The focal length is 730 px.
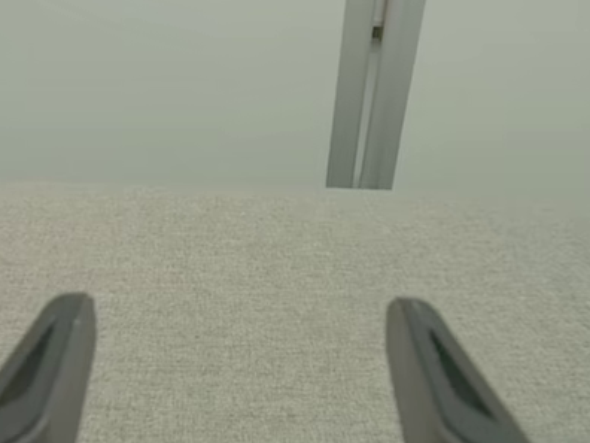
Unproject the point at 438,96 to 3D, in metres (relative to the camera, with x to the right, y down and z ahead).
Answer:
(0.157, -0.137, 0.832)

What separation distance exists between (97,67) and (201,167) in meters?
0.159

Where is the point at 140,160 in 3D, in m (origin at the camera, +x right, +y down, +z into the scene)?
(-0.177, -0.071, 0.829)

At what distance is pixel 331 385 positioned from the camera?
30.6cm

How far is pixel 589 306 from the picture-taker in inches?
15.21

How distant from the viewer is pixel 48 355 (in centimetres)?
8.6

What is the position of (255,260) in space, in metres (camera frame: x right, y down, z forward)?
(-0.022, 0.021, 0.400)

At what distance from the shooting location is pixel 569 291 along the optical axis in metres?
0.399

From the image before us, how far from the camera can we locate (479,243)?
444 mm

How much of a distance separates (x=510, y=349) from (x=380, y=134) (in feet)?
1.726

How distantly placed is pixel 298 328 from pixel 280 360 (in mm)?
27

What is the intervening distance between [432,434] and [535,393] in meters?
0.251

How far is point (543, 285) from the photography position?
1.322ft

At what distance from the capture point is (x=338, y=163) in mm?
860

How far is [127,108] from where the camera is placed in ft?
2.629

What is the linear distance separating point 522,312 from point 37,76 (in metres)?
0.594

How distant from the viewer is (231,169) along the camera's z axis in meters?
0.843

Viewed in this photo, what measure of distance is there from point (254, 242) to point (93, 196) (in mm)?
129
